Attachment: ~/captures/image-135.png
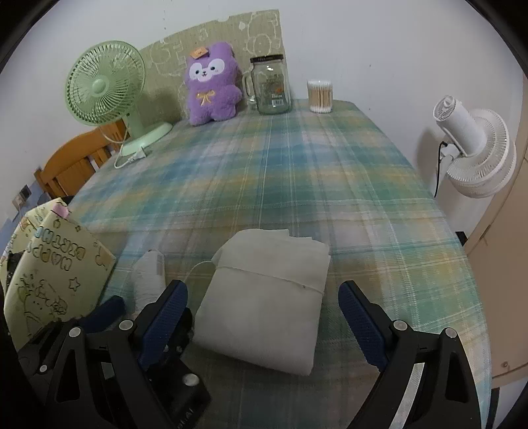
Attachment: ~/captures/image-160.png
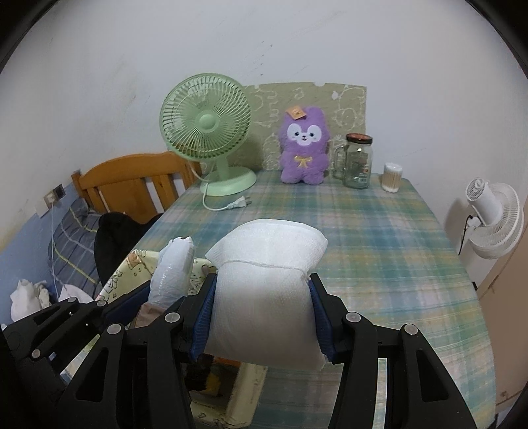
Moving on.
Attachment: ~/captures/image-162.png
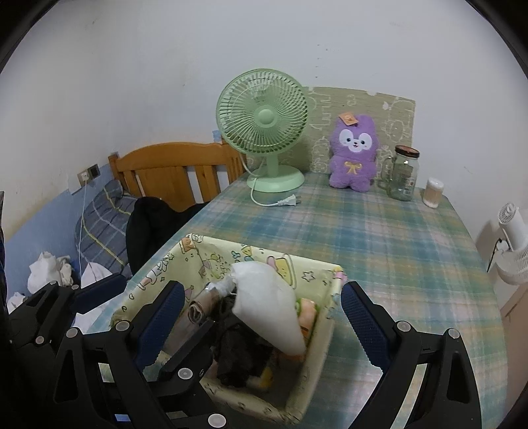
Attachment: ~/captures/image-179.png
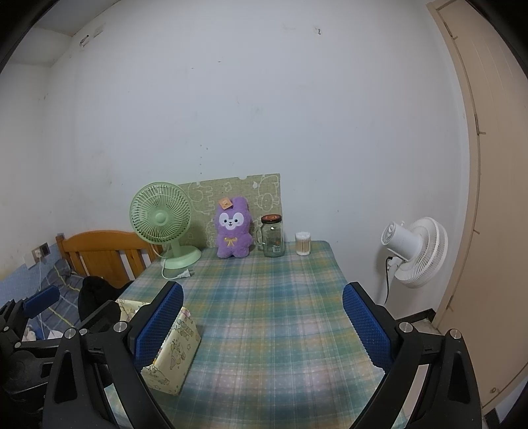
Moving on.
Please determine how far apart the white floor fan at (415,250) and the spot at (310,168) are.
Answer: 51.7 centimeters
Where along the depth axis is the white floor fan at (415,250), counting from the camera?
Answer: 59.8 centimeters
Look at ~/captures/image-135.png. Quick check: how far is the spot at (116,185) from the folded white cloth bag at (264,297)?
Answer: 37.5 centimeters
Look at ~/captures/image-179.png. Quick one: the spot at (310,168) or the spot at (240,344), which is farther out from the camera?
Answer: the spot at (310,168)
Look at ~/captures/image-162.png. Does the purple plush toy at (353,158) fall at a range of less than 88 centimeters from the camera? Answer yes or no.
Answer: yes
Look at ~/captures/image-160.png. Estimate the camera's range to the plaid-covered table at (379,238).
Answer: 34.7 centimeters
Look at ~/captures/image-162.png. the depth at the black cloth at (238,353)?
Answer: 14.0 centimeters
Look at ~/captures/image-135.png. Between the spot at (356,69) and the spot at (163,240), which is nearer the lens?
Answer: the spot at (163,240)
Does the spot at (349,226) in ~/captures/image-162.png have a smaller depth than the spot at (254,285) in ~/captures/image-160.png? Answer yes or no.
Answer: no
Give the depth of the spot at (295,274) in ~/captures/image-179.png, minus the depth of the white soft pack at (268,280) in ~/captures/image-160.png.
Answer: 50.4 centimeters
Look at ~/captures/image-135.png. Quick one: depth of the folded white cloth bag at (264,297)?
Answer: 11.3 centimeters
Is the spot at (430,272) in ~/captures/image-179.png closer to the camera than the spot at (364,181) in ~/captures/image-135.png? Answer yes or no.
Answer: no
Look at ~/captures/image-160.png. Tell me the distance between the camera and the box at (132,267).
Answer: 22.9 centimeters
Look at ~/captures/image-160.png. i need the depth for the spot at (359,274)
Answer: 29.0 centimeters
